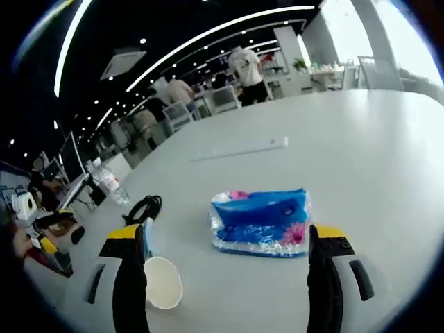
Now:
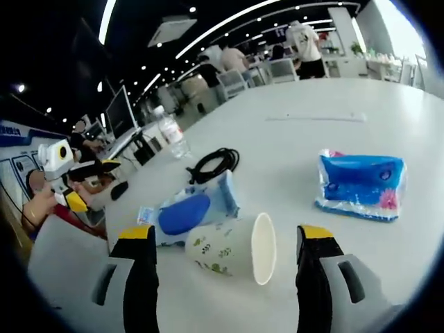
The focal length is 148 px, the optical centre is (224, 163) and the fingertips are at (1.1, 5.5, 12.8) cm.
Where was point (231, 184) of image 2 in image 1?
[149, 231]
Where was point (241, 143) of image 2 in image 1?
[168, 187]
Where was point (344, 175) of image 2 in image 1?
[240, 217]
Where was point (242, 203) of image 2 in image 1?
[158, 248]
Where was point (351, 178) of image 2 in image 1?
[248, 219]
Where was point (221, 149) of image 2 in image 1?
[147, 196]
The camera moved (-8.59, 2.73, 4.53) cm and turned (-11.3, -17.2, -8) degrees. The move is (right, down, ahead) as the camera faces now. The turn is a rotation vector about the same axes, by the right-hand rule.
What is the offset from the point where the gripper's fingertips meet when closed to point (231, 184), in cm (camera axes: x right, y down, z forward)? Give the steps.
Match in image 1: (149, 231)
Lens distortion: too large to triangulate
Estimated depth ≈ 23.3 cm
Right of the camera = (x - centre x) × depth / focal length = (231 - 224) × 23.3 / 148 = 1.1 cm
Down from the camera = (y - centre y) × depth / focal length = (184 - 163) × 23.3 / 148 = 3.3 cm
Offset = (right, down, depth) - fingertips = (1.1, 3.3, 23.3) - (1.1, 5.5, 12.8) = (0.0, -2.2, 10.5) cm
If I closed now, would that point be between the fingertips? no
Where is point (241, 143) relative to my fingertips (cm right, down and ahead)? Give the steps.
Match in image 1: (168, 187)
Lens distortion: too large to triangulate
Estimated depth ≈ 36.9 cm
Right of the camera ≈ 4.3 cm
Down from the camera ≈ -5.2 cm
Offset = (right, down, depth) - fingertips = (4.3, -5.2, 36.9) - (1.1, 5.5, 12.8) = (3.2, -10.7, 24.1) cm
If I closed now, would that point be between the fingertips? no
